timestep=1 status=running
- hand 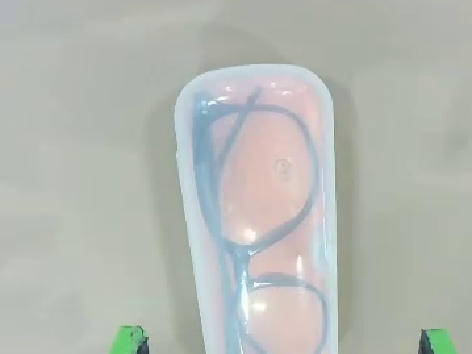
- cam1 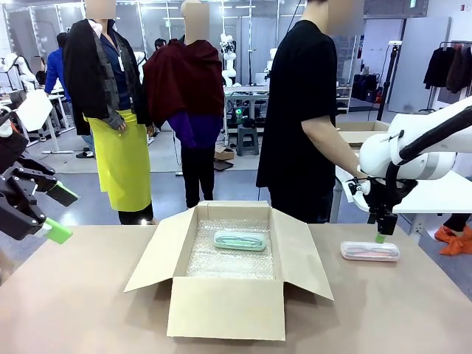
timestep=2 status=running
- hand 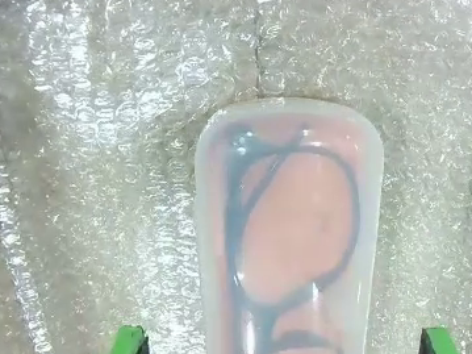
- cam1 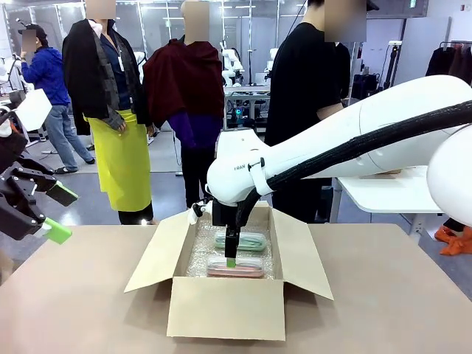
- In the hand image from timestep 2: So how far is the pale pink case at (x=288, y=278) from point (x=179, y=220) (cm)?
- 4.7 centimeters
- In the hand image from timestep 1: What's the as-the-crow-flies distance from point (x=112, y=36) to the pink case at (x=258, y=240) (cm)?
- 11.2 centimeters
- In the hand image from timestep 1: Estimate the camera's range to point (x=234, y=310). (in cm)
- 22.4 centimeters
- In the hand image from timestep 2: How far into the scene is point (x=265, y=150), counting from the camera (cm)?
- 16.1 centimeters
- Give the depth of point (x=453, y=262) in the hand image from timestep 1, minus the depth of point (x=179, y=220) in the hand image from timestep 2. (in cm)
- 3.5 centimeters
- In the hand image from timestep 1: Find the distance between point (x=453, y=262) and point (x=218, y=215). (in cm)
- 11.9 centimeters
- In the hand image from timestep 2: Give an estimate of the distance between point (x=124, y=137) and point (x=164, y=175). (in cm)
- 2.1 centimeters
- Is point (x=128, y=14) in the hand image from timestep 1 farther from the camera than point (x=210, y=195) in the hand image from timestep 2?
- yes
